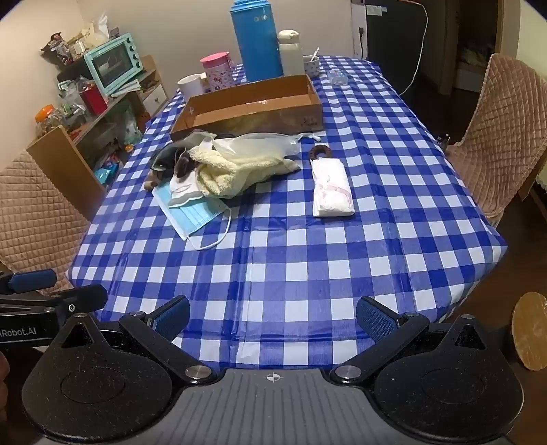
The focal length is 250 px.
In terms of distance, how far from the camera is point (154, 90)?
1261 millimetres

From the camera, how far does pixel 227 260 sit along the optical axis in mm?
359

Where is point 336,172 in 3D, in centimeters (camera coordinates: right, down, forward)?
(10.4, -10.5, 40.0)

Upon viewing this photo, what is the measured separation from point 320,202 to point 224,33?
1383 mm

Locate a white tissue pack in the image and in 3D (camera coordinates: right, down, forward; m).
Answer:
[331, 190], at (0.090, -0.070, 0.380)

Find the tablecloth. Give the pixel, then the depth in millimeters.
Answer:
(290, 266), 339 millimeters

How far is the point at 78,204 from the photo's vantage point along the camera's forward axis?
95.1cm

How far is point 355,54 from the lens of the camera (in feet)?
3.717

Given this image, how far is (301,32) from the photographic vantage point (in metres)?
1.087

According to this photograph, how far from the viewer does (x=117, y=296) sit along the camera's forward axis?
0.351 m

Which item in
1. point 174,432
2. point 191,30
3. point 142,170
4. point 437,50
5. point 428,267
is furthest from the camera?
point 437,50

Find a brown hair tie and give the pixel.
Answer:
[318, 150]

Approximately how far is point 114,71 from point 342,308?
1573 mm

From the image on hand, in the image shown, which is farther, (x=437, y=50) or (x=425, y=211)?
(x=437, y=50)

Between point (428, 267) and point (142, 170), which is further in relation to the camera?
point (142, 170)

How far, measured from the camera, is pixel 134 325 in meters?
0.075

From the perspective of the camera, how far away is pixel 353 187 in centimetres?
40.6

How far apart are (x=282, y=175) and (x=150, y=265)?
0.898 ft

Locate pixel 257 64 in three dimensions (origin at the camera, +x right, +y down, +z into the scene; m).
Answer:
(-0.048, -0.531, 0.658)

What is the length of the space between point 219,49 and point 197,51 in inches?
5.34
